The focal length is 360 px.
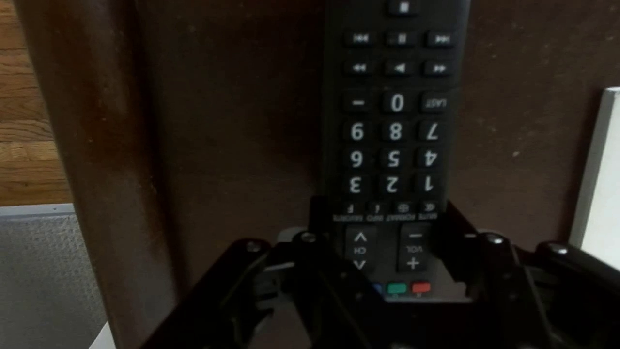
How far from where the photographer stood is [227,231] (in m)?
0.20

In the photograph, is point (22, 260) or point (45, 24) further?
point (22, 260)

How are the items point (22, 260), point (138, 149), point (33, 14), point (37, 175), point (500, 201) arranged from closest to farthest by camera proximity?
point (33, 14), point (138, 149), point (500, 201), point (37, 175), point (22, 260)

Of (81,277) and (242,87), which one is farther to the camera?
(81,277)

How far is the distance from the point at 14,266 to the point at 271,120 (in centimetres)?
118.8

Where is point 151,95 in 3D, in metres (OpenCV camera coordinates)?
(-0.079, -0.040, 0.175)

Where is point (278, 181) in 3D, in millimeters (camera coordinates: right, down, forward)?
(-19, 3, 193)

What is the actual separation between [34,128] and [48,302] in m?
0.53

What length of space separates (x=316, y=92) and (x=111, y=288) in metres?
0.14

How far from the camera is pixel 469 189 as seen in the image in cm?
19.6

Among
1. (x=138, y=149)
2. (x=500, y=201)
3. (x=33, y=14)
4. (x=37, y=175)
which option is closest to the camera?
(x=33, y=14)

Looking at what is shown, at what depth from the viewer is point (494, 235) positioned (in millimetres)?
127

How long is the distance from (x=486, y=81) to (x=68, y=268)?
1.17 meters

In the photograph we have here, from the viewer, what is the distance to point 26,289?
1.03 metres

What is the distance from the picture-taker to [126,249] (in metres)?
0.18

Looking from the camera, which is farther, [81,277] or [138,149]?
[81,277]

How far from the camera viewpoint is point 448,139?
0.14 m

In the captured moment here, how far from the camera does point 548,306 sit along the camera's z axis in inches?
4.61

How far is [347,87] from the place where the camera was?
0.438 feet

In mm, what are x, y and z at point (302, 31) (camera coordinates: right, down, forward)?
(-5, -67, 165)

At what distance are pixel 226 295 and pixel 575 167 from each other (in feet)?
0.64

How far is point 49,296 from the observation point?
1039 millimetres

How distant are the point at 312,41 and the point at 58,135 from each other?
4.65 inches
